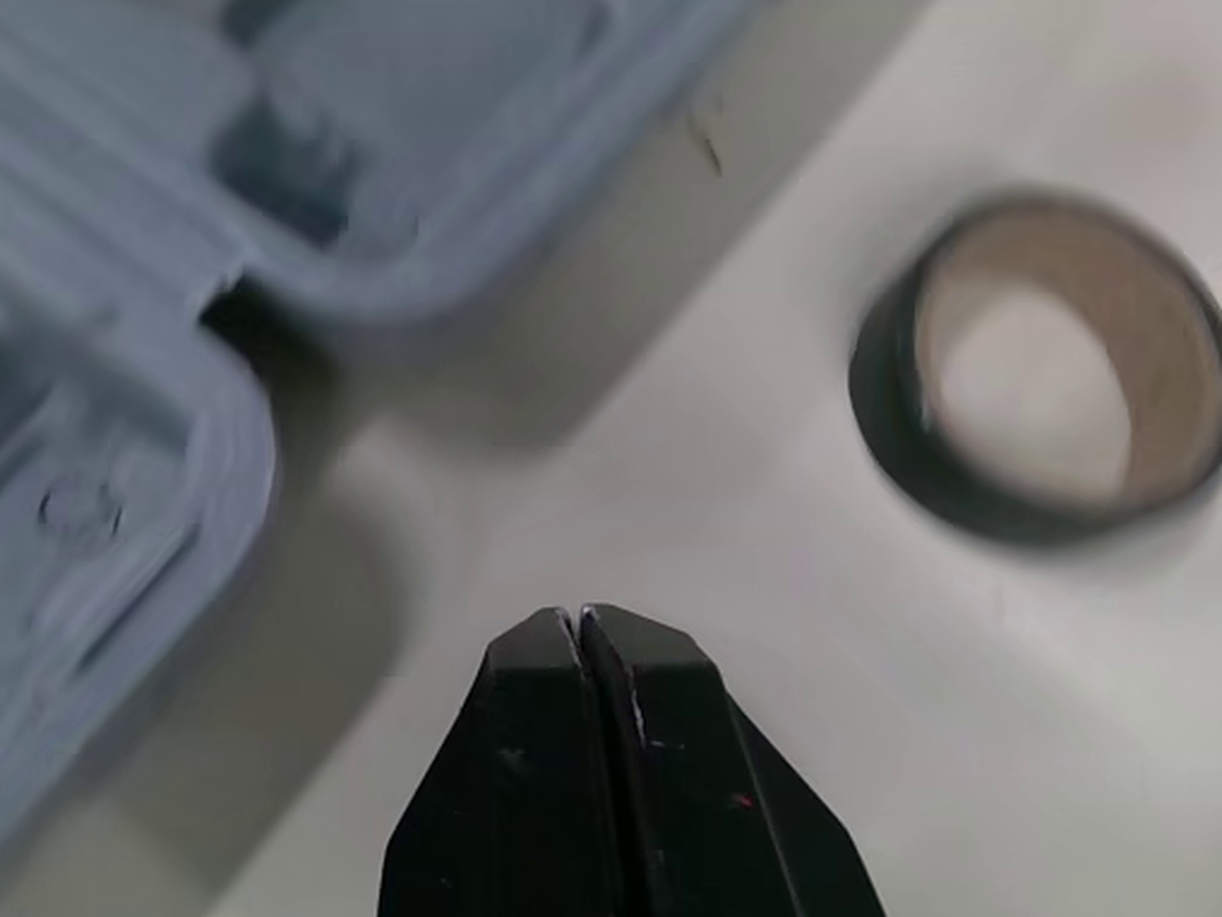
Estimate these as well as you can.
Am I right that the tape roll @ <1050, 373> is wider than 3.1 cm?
Yes.
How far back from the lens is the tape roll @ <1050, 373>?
Estimated at 111 mm.
